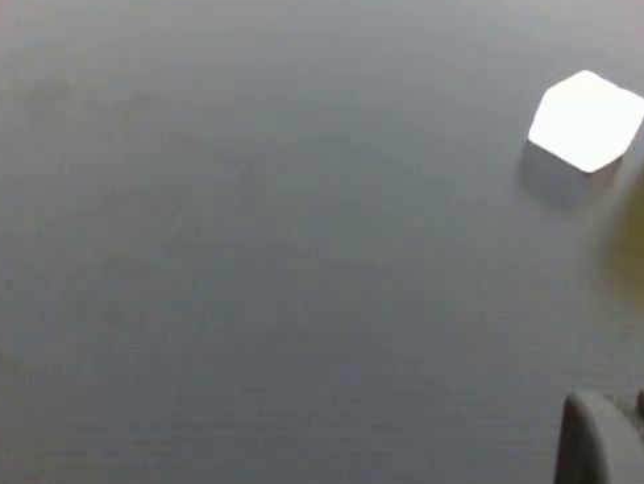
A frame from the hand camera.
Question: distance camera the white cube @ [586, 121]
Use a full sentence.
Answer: Measured from the camera, the white cube @ [586, 121] is 0.360 m away.

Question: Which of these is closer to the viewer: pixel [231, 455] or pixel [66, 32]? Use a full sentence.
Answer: Of pixel [231, 455] and pixel [66, 32], nearest the camera position is pixel [231, 455].

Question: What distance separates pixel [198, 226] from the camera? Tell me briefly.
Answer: The picture puts pixel [198, 226] at a depth of 0.298 m.

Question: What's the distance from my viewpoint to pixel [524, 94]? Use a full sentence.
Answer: From where the picture was taken, pixel [524, 94] is about 0.420 m away.

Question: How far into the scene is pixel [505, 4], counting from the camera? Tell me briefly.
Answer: From the lens, pixel [505, 4] is about 0.516 m away.

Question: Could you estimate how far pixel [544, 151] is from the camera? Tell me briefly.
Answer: The range from the camera to pixel [544, 151] is 0.376 m.

